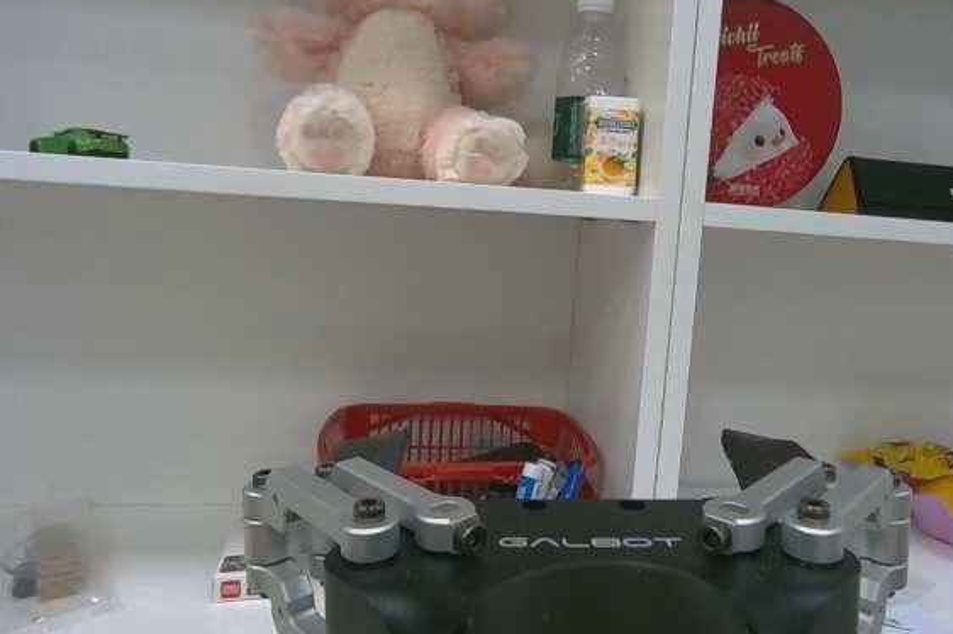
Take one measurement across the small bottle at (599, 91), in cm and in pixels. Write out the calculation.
True size ≈ 5.4 cm
Edge pixels: (559, 86), (621, 94)
Size in the image = sqrt((621 - 559)^2 + (94 - 86)^2) = 63 px
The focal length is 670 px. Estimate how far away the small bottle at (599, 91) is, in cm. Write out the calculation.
Distance = focal length * true size / size in the image = 670 * 5.4 / 63 = 57.4 cm
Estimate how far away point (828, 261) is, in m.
0.789
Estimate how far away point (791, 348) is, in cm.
79.6
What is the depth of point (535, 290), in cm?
73.2
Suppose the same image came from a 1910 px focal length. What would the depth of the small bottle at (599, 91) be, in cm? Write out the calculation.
Distance = focal length * true size / size in the image = 1910 * 5.4 / 63 = 163.7 cm
